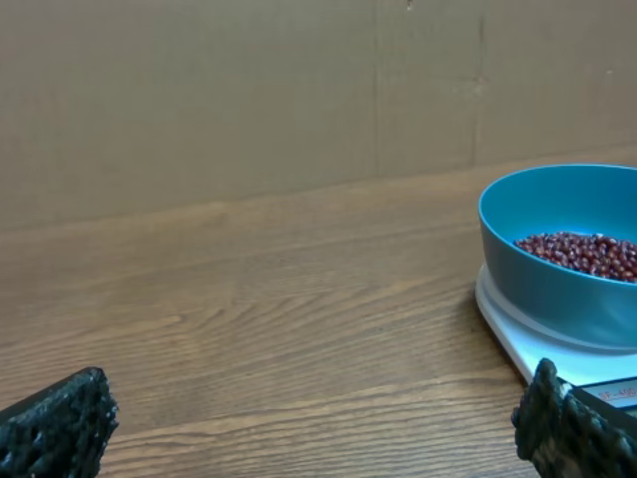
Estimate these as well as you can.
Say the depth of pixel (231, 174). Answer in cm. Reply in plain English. Its depth is about 60.2 centimeters.
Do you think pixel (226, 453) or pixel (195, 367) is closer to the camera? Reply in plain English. Going with pixel (226, 453).
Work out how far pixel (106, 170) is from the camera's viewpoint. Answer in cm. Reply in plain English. Somewhere near 57.7 centimeters.
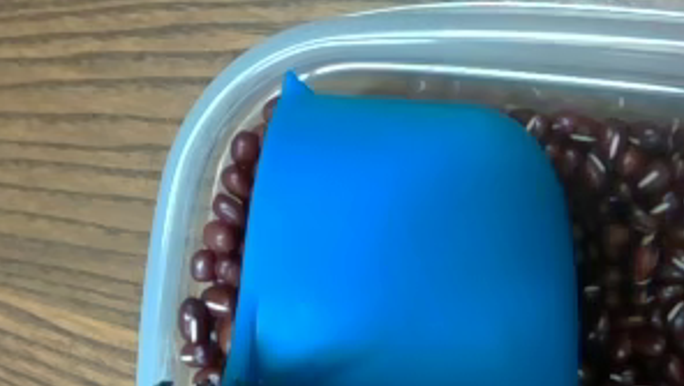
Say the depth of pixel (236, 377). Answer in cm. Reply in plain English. Its depth is about 9.6 centimeters.
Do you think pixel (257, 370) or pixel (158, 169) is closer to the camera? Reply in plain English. Going with pixel (257, 370).
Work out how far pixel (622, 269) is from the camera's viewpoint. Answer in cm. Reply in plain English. Somewhere near 15.8 centimeters.
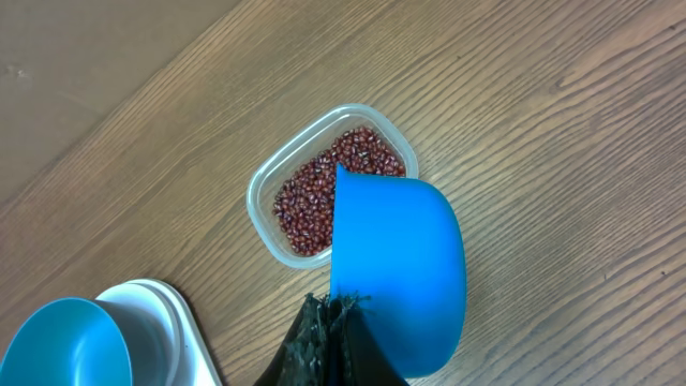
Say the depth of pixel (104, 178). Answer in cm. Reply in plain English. Its depth is about 49.3 centimeters.
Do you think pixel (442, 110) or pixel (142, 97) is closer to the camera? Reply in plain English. Going with pixel (442, 110).
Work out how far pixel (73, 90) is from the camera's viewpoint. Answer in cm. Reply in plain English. Somewhere near 46.6 centimeters.
